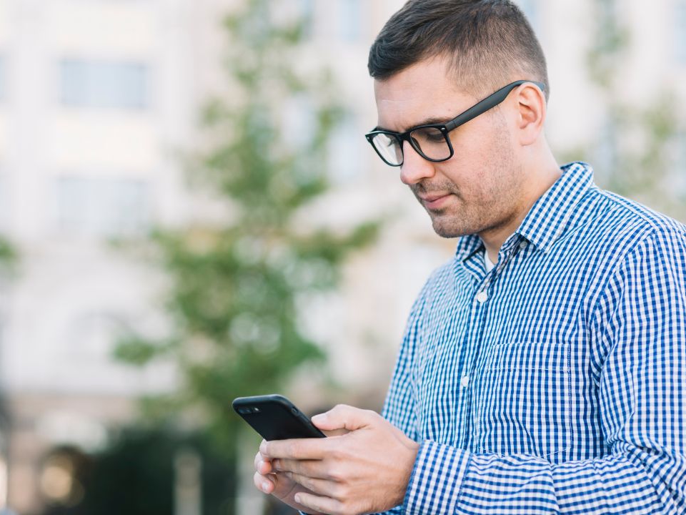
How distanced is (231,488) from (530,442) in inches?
884

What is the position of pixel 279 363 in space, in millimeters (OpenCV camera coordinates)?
(-912, 1503, 15260)

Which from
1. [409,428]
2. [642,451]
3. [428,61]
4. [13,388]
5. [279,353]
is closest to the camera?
[642,451]

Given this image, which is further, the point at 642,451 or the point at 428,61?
the point at 428,61

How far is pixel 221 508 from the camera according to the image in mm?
23763

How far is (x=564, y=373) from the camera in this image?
2.09m

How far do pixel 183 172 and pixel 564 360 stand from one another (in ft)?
48.4

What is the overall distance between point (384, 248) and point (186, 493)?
7.50m

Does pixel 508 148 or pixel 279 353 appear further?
pixel 279 353

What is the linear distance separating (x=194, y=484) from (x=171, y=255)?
382 inches

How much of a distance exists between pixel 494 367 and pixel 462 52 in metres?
0.66

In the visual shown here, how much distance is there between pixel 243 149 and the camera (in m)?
16.1

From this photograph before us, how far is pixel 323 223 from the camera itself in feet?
55.6

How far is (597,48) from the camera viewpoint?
684 inches

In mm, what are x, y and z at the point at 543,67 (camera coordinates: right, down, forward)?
(454, -430, 2419)

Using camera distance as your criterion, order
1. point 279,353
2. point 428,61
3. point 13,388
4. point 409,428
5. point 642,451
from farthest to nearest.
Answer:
1. point 13,388
2. point 279,353
3. point 409,428
4. point 428,61
5. point 642,451

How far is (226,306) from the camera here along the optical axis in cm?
1586

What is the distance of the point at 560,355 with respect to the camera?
6.88 feet

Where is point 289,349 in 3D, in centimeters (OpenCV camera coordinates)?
(-77, 131, 1530)

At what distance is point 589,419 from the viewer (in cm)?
208

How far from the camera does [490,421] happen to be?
220cm

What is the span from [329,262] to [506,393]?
45.7 feet
